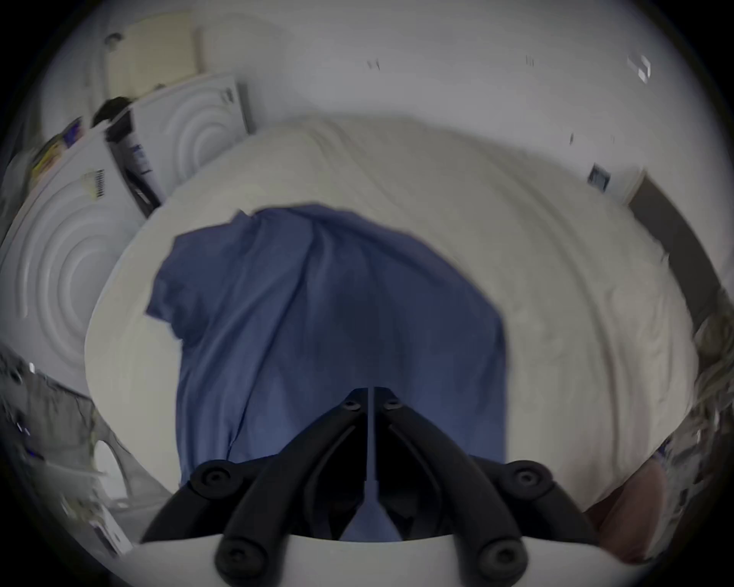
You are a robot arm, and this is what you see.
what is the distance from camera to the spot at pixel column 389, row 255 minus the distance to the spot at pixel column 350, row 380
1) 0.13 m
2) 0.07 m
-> 2)
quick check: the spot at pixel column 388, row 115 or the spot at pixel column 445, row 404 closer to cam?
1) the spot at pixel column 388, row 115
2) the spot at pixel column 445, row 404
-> 2)
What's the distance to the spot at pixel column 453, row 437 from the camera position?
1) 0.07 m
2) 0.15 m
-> 2)
